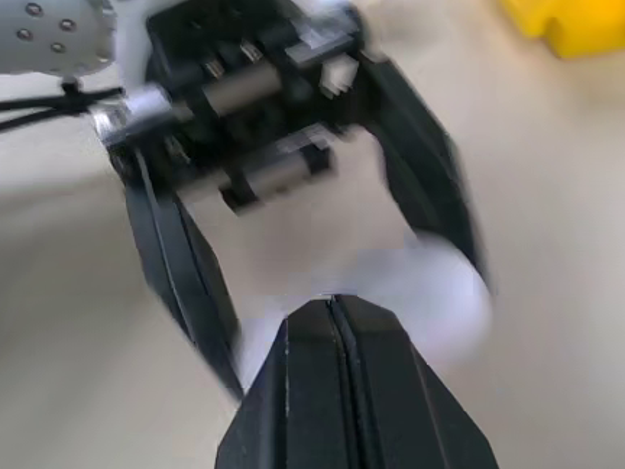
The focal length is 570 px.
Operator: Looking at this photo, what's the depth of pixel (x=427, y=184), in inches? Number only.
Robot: 5.6
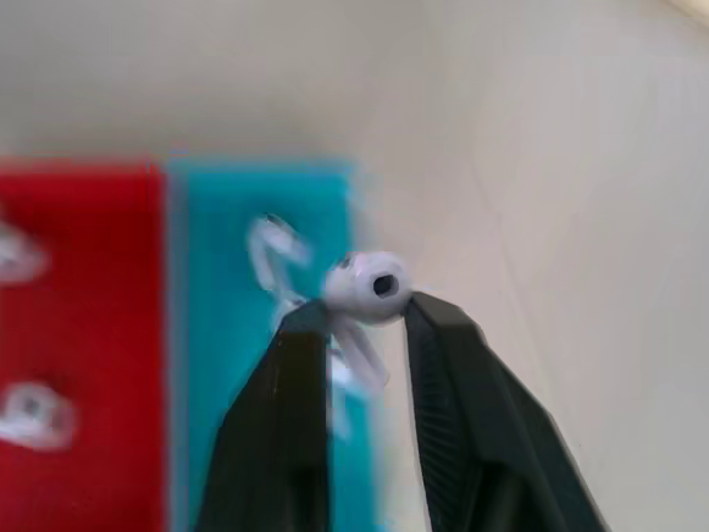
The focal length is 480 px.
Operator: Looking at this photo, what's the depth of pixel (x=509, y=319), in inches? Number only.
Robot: 9.6
